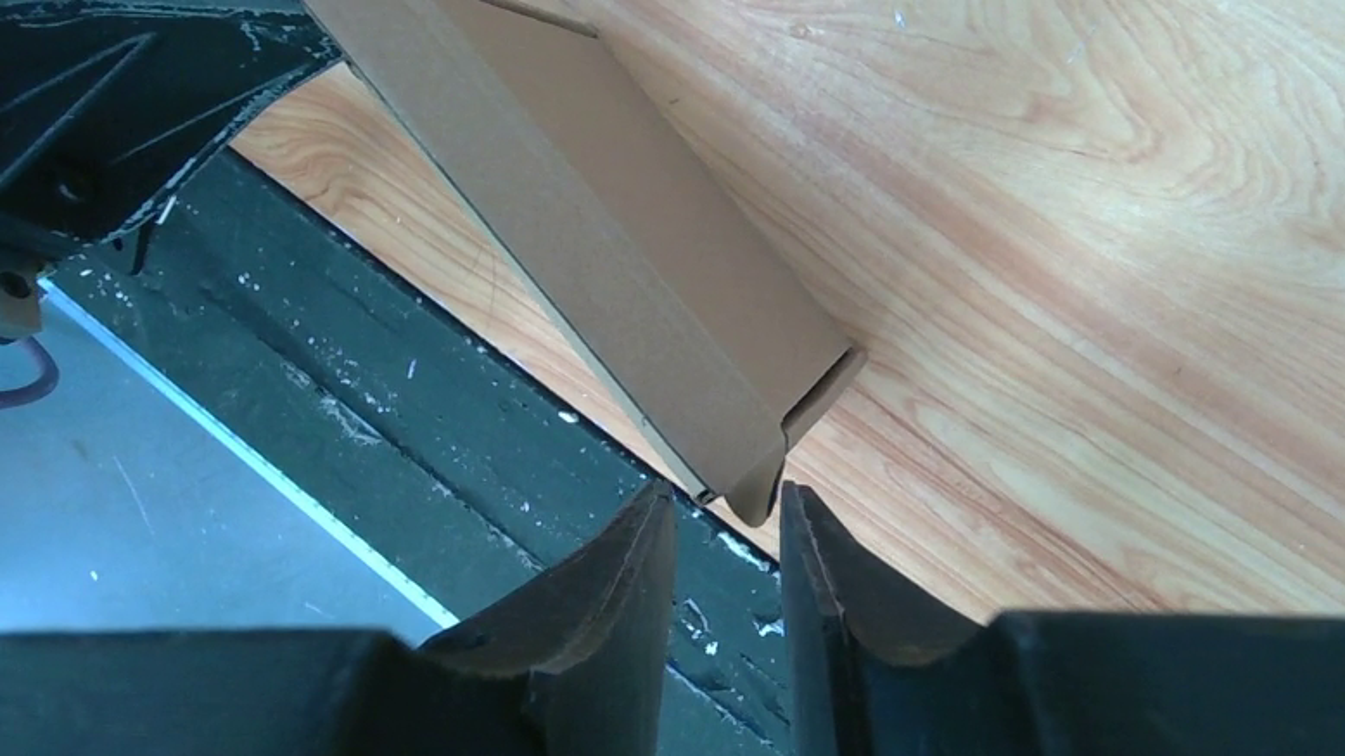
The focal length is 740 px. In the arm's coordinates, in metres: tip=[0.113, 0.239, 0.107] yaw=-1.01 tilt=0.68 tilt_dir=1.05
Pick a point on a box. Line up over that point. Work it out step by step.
Box: at (714, 346)
Going straight down, the gripper lands at: (695, 500)
Error right in the picture ≈ -0.001 m
Error up in the picture ≈ 0.029 m
Picture right, in the arm's axes = (cos(yaw), sin(yaw)) = (cos(-1.01), sin(-1.01)) = (0.532, -0.847)
Picture up, in the arm's axes = (-sin(yaw), cos(yaw)) = (0.847, 0.532)
Move = error right × picture right + error up × picture up = -0.001 × (0.532, -0.847) + 0.029 × (0.847, 0.532) = (0.024, 0.016) m
New position = tip + move = (0.113, 0.239) + (0.024, 0.016) = (0.137, 0.255) m
Length of the move = √(0.024² + 0.016²) = 0.029 m
Already lined up (within 0.02 m)? 0.029 ≥ 0.02, so no
